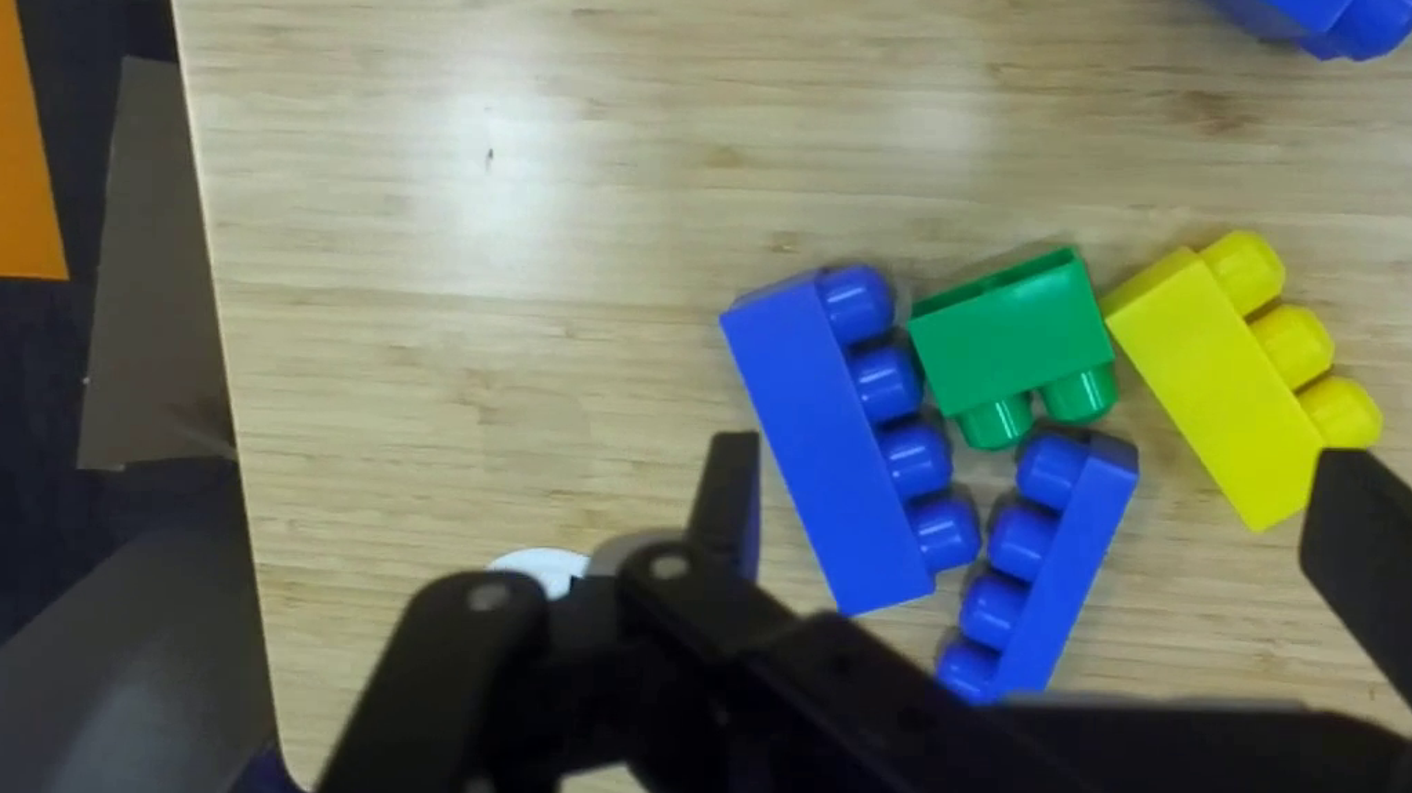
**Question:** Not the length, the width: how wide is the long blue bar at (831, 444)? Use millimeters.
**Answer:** 56 mm

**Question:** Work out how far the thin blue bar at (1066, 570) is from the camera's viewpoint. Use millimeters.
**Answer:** 360 mm

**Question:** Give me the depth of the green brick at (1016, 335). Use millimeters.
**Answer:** 344 mm

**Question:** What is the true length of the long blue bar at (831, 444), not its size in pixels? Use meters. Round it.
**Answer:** 0.12 m

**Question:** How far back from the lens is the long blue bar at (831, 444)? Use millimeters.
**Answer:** 357 mm

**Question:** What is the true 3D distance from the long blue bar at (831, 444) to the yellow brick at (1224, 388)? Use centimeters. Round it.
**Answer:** 14 cm

